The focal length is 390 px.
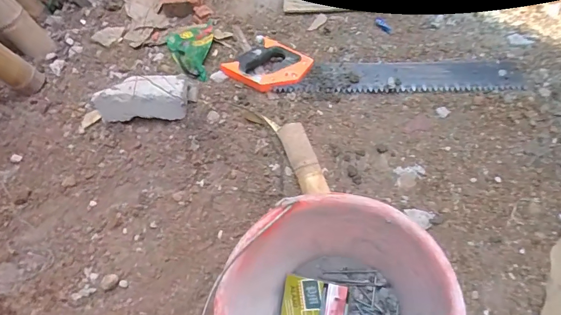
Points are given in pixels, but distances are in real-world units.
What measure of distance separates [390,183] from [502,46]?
37.2 centimetres

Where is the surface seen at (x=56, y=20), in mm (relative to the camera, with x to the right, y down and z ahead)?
(-477, -291, 836)

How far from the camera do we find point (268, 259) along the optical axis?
1.547 ft

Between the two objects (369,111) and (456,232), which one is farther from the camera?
(369,111)

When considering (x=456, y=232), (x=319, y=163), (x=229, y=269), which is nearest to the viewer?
(x=229, y=269)

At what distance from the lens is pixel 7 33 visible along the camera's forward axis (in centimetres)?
72.9

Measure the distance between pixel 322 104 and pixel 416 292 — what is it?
0.359 metres

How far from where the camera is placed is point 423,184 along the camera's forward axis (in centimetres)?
61.0

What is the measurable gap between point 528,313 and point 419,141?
286mm

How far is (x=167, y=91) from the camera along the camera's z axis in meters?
0.667

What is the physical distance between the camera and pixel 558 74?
69.8 centimetres

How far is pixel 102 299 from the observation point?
1.836 feet

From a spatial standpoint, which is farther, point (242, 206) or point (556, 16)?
point (556, 16)

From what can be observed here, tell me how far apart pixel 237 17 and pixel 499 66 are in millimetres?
513

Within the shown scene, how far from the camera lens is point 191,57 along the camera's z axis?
2.373 ft

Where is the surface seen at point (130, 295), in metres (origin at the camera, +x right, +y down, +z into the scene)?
(-0.214, 0.198, 0.563)

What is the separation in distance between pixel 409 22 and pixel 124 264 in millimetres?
683

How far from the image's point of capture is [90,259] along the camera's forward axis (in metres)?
0.587

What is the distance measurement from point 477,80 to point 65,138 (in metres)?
0.740

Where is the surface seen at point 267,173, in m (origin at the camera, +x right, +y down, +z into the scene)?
(-0.021, 0.026, 0.636)

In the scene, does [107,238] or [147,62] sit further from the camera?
[147,62]

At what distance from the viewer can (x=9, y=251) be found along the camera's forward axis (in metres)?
0.602

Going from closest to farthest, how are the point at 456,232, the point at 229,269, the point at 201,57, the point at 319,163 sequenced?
1. the point at 229,269
2. the point at 456,232
3. the point at 319,163
4. the point at 201,57
